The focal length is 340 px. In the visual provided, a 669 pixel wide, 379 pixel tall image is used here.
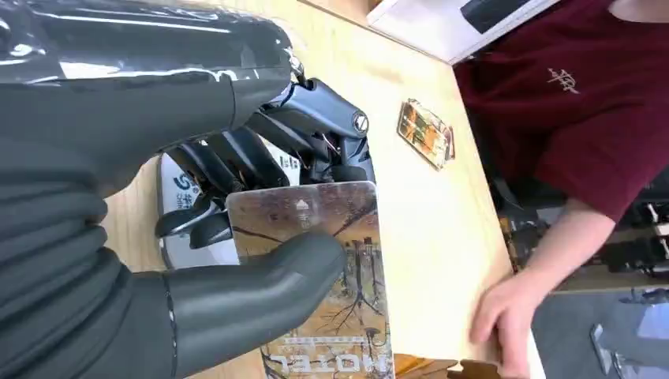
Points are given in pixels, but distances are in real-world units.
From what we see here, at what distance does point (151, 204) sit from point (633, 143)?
59.1 cm

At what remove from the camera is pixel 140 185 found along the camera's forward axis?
218 mm

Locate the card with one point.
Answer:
(331, 283)

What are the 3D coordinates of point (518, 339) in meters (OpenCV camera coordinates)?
(0.198, 0.165, 0.372)

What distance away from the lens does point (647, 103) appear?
463mm

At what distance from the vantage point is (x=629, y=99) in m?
0.474

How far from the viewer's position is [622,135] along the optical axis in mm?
472

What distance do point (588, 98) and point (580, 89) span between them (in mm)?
19

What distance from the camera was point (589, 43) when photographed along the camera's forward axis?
0.506 m

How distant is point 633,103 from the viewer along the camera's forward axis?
472 millimetres

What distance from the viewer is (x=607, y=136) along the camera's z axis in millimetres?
482

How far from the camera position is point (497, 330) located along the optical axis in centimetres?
39.9

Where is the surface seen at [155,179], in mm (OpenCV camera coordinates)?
(-124, -8, 225)
